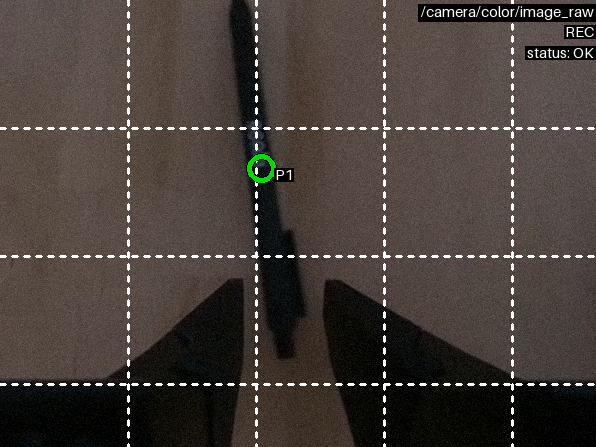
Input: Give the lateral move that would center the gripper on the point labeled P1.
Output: 0.6 cm to the left.
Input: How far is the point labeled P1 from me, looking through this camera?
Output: 14.2 cm.
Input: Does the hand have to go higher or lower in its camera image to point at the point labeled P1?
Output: Up.
